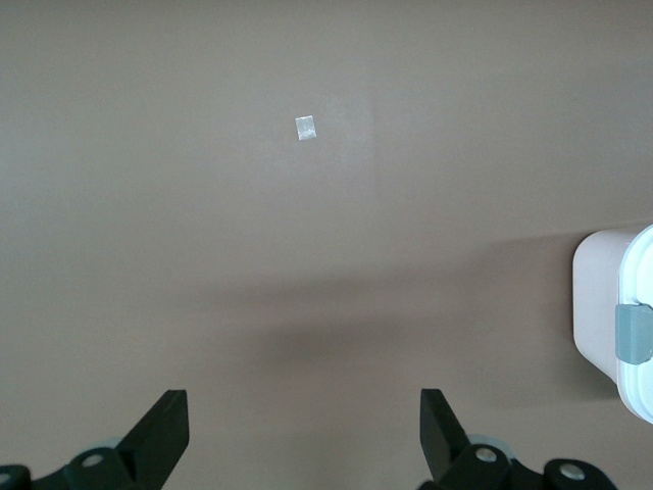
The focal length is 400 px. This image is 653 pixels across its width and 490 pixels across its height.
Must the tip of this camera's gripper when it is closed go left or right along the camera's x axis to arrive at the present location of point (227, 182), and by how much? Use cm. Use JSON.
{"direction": "left", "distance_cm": 13.0}

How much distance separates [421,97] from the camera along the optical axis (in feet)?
1.725

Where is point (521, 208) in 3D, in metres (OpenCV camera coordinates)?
(0.268, -0.057, 0.548)

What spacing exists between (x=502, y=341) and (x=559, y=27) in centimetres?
43.4

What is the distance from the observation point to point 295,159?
1.763 ft

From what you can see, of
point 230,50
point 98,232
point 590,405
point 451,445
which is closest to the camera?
point 451,445

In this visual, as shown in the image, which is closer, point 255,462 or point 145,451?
point 145,451

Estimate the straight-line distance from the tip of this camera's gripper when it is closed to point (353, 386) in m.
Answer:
0.448

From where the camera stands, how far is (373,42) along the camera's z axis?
51.6 cm

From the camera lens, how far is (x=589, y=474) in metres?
0.093

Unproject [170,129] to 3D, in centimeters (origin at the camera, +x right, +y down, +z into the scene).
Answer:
(-21.4, -16.2, 53.1)

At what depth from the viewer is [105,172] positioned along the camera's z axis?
0.539m

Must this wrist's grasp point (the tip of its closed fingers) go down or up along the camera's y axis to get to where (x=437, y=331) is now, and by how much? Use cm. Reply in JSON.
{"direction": "down", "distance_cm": 5.7}

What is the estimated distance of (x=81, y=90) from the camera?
52.3cm

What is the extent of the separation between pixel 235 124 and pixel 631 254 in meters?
0.498

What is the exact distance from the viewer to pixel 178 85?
522 millimetres

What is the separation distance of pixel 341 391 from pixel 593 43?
58.9cm

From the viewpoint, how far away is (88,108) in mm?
526

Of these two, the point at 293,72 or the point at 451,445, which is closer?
the point at 451,445

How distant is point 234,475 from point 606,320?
567 millimetres

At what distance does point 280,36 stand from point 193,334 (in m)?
0.428

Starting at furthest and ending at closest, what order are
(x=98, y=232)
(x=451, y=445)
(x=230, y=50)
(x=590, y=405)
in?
(x=590, y=405) → (x=98, y=232) → (x=230, y=50) → (x=451, y=445)

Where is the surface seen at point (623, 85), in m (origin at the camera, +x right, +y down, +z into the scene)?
(0.393, -0.219, 0.524)

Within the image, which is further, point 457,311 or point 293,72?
point 457,311

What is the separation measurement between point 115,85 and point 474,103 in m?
0.480

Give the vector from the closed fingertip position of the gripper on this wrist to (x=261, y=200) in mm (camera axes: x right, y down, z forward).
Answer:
(-83, -129, 381)

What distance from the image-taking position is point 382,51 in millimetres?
517
